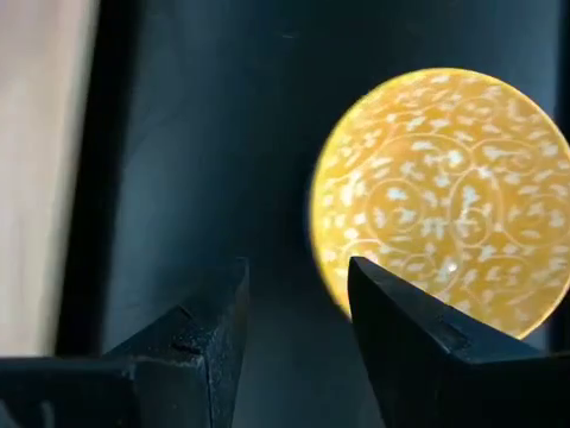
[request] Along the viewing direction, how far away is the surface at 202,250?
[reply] 7.6 in
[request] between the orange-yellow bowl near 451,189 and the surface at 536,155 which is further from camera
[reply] the orange-yellow bowl near 451,189
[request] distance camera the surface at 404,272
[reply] 8.1 in
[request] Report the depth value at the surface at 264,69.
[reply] 8.1 in
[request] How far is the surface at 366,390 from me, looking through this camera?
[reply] 7.9 in
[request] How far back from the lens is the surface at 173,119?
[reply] 7.7 in
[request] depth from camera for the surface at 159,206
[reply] 7.5 in
